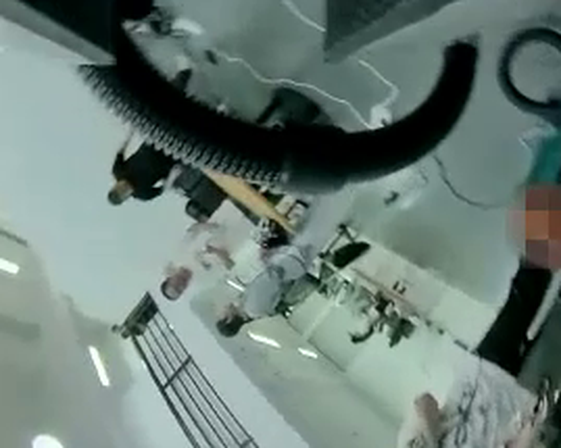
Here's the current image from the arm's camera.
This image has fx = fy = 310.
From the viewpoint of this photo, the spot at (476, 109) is 1.23 m away.
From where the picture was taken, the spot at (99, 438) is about 4.42 m away.
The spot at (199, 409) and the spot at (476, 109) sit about 4.79 m from each other.
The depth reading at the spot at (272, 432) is 3.54 m.
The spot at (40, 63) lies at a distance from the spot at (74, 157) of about 1.26 m.
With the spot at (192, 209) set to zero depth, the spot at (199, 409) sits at 0.82 m.
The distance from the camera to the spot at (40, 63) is 2.77 m.
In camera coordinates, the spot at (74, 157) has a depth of 3.43 m.
